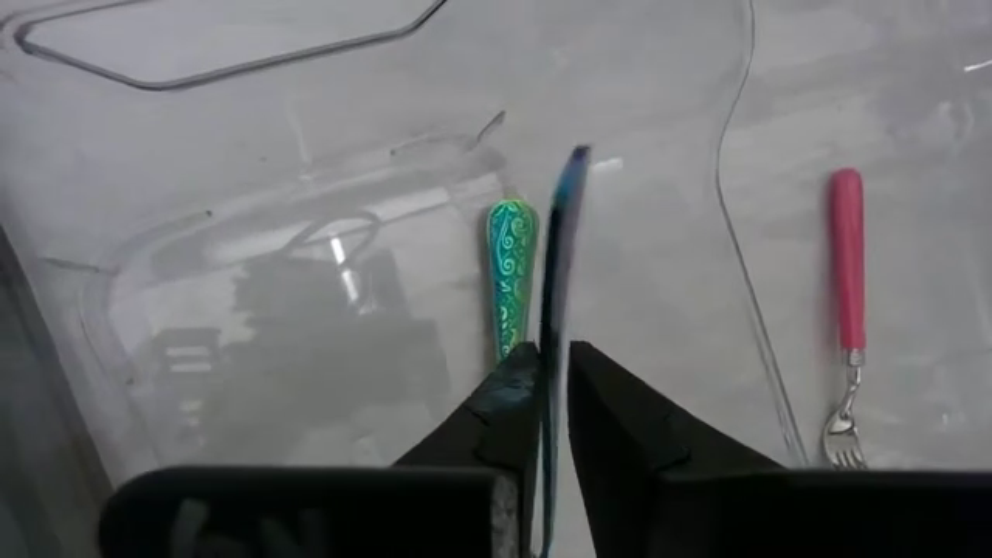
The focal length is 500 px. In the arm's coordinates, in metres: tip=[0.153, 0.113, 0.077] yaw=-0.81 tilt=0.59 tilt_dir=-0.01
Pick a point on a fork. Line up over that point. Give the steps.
Fork: pixel (842, 448)
Spot straight below the gripper: (436, 349)
Gap right in the picture: about 0.224 m
Gap up in the picture: about -0.060 m
Picture right, in the arm's axes = (cos(yaw), sin(yaw)) = (cos(-0.81), sin(-0.81)) = (0.689, -0.724)
Picture up, in the arm's axes = (-sin(yaw), cos(yaw)) = (0.724, 0.689)
Move = gap right * picture right + gap up * picture up = 0.224 * (0.689, -0.724) + (-0.060) * (0.724, 0.689) = (0.111, -0.204) m
New position = tip + move = (0.153, 0.113) + (0.111, -0.204) = (0.264, -0.091) m
Distance to move = sqrt(0.111^2 + (-0.204)^2) = 0.232 m
Already lined up (within 0.02 m)? 0.232 >= 0.02, so no
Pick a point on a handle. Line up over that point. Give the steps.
Handle: pixel (845, 180)
Spot straight below the gripper: (436, 349)
Gap right in the picture: about 0.219 m
Gap up in the picture: about 0.082 m
Picture right, in the arm's axes = (cos(yaw), sin(yaw)) = (cos(-0.81), sin(-0.81)) = (0.689, -0.724)
Picture up, in the arm's axes = (-sin(yaw), cos(yaw)) = (0.724, 0.689)
Move = gap right * picture right + gap up * picture up = 0.219 * (0.689, -0.724) + 0.082 * (0.724, 0.689) = (0.210, -0.102) m
New position = tip + move = (0.153, 0.113) + (0.210, -0.102) = (0.363, 0.011) m
Distance to move = sqrt(0.210^2 + (-0.102)^2) = 0.233 m
Already lined up (within 0.02 m)? 0.233 >= 0.02, so no
